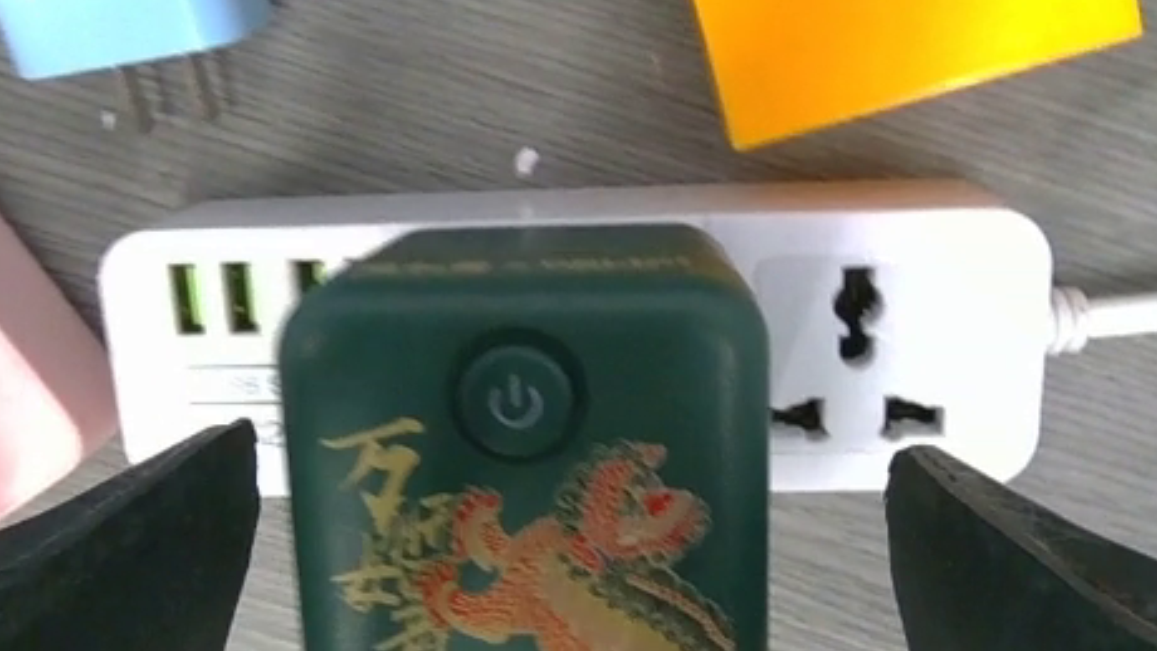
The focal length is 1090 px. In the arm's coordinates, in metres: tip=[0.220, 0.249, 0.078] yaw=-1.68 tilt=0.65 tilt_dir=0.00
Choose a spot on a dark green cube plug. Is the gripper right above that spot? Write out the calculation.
Dark green cube plug: pixel (519, 365)
Going straight down, the gripper lands at: (567, 460)
Gap right in the image ≈ -0.003 m
Gap up in the image ≈ 0.021 m
Image right, in the arm's axes = (cos(yaw), sin(yaw)) = (cos(-1.68), sin(-1.68)) = (-0.109, -0.994)
Image up, in the arm's axes = (-sin(yaw), cos(yaw)) = (0.994, -0.109)
Move = gap right × image right + gap up × image up = -0.003 × (-0.109, -0.994) + 0.021 × (0.994, -0.109) = (0.021, 0.001) m
Target = tip + move = (0.220, 0.249) + (0.021, 0.001) = (0.241, 0.250) m
Length of the move = √(0.021² + 0.001²) = 0.021 m
Lined up (within 0.02 m)? 0.021 ≥ 0.02, so no
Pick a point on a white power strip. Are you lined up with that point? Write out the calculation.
White power strip: pixel (914, 245)
Going straight down, the gripper lands at: (567, 460)
Gap right in the image ≈ 0.052 m
Gap up in the image ≈ 0.025 m
Image right, in the arm's axes = (cos(yaw), sin(yaw)) = (cos(-1.68), sin(-1.68)) = (-0.109, -0.994)
Image up, in the arm's axes = (-sin(yaw), cos(yaw)) = (0.994, -0.109)
Move = gap right × image right + gap up × image up = 0.052 × (-0.109, -0.994) + 0.025 × (0.994, -0.109) = (0.019, -0.054) m
Target = tip + move = (0.220, 0.249) + (0.019, -0.054) = (0.239, 0.195) m
Length of the move = √(0.019² + (-0.054)²) = 0.057 m
Lined up (within 0.02 m)? 0.057 ≥ 0.02, so no
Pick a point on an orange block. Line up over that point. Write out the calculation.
Orange block: pixel (861, 21)
Going straight down, the gripper lands at: (567, 460)
Gap right in the image ≈ 0.041 m
Gap up in the image ≈ 0.060 m
Image right, in the arm's axes = (cos(yaw), sin(yaw)) = (cos(-1.68), sin(-1.68)) = (-0.109, -0.994)
Image up, in the arm's axes = (-sin(yaw), cos(yaw)) = (0.994, -0.109)
Move = gap right × image right + gap up × image up = 0.041 × (-0.109, -0.994) + 0.060 × (0.994, -0.109) = (0.055, -0.047) m
Target = tip + move = (0.220, 0.249) + (0.055, -0.047) = (0.275, 0.202) m
Length of the move = √(0.055² + (-0.047)²) = 0.072 m
Lined up before the move (within 0.02 m)? 0.072 ≥ 0.02, so no
